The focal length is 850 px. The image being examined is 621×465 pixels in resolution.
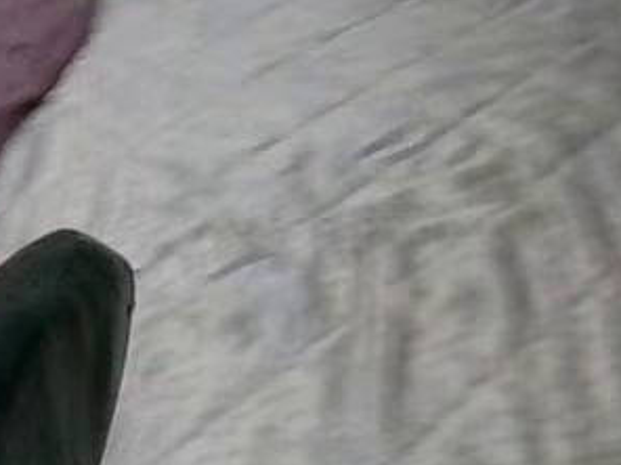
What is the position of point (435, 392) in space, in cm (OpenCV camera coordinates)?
(7.3, 9.4, 49.6)

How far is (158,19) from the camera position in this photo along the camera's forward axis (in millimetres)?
906

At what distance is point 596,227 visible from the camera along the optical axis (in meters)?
0.59

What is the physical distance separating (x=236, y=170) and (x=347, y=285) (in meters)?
0.16

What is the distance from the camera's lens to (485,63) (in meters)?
0.78

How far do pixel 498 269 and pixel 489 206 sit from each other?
67 mm

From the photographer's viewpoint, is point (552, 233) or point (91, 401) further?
point (552, 233)

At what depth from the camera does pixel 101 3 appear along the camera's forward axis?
95.1 cm

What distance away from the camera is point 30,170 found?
717 mm

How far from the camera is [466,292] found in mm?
556

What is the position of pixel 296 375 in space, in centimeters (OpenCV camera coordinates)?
(-0.8, 8.7, 51.7)

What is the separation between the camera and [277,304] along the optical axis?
56.6 centimetres

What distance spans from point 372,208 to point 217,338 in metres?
0.16

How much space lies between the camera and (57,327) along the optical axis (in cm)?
7.7

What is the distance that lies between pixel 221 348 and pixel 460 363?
15.0 centimetres

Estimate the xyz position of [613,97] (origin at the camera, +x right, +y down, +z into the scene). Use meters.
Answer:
(0.257, -0.115, 0.715)

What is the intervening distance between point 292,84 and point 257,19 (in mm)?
141

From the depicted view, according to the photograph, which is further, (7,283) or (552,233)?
(552,233)

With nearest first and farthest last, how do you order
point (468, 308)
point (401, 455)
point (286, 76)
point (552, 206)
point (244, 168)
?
point (401, 455), point (468, 308), point (552, 206), point (244, 168), point (286, 76)

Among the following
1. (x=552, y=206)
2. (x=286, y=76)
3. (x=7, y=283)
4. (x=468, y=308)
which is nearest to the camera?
(x=7, y=283)

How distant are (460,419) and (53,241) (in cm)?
41.8

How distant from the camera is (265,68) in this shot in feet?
2.65

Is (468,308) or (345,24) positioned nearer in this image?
(468,308)
